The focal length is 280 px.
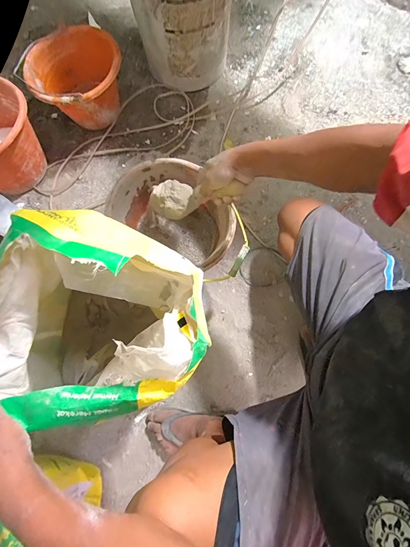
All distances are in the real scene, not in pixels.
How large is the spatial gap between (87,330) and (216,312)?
1.080 ft

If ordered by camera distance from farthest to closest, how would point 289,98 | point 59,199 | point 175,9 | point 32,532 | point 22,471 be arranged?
point 289,98 > point 59,199 > point 175,9 > point 22,471 > point 32,532

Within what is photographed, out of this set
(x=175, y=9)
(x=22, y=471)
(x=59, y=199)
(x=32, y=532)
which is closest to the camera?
(x=32, y=532)

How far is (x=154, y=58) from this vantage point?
0.857 meters

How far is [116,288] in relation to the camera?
37.2 cm

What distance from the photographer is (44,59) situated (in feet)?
2.572

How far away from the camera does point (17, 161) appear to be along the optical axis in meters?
0.744

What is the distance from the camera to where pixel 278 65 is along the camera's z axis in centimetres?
95.7

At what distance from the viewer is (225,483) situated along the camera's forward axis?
0.340 metres

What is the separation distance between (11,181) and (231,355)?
0.766 m

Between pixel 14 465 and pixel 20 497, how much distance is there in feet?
0.096

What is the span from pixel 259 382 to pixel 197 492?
0.448m

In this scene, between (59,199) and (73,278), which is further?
(59,199)

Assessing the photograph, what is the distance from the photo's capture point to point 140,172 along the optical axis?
0.673m

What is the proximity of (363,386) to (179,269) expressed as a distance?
0.228 m

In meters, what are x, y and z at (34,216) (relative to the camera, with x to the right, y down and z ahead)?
(-0.200, -0.066, 0.331)

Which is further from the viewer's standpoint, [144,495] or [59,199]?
[59,199]

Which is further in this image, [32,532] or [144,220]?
[144,220]

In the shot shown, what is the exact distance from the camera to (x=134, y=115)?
3.005ft

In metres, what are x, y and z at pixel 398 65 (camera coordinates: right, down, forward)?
(0.652, -0.702, 0.955)

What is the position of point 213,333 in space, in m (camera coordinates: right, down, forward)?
(0.022, 0.163, 0.770)

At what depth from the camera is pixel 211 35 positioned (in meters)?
0.775

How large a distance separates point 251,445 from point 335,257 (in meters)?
0.358
